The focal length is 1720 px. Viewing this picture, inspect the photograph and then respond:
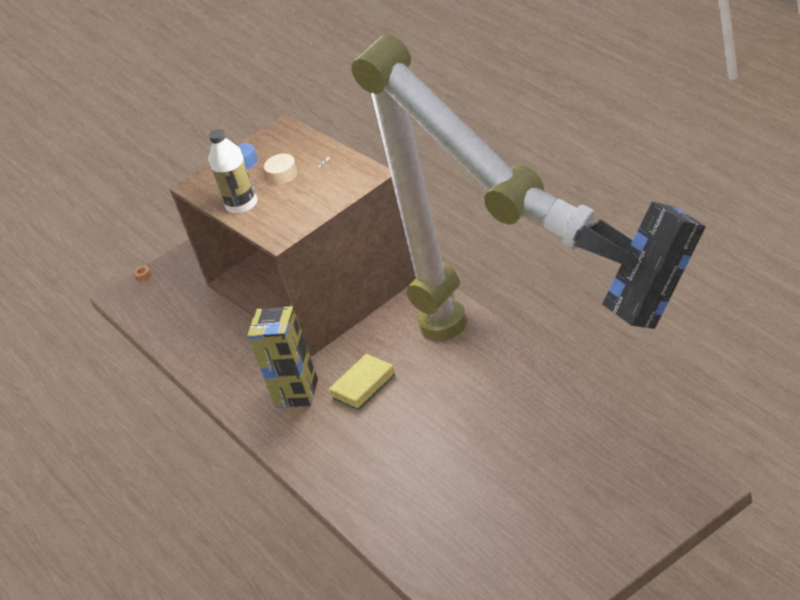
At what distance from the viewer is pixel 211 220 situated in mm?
3523

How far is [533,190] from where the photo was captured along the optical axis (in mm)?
2870

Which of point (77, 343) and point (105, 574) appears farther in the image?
point (77, 343)

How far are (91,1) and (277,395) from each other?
11.679 ft

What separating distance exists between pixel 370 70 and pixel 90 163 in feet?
9.274

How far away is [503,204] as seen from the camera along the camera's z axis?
2867 mm

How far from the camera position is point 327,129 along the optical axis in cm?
538.6

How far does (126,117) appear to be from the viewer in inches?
225.19

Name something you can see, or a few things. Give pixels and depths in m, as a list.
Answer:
- cylinder (280, 169): 3.344 m
- bottle (230, 173): 3.260 m

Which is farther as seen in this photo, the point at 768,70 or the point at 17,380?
the point at 768,70

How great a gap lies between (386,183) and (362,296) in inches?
9.25

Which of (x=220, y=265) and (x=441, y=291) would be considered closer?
(x=441, y=291)

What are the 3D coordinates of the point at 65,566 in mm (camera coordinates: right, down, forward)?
(-815, 649, 4179)

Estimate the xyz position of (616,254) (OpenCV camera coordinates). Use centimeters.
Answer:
(35.3, -7.4, 279.4)

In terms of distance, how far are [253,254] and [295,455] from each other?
2.053ft

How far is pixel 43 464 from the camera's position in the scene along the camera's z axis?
4483mm

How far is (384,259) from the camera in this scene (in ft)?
11.055

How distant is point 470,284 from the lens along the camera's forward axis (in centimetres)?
464.5
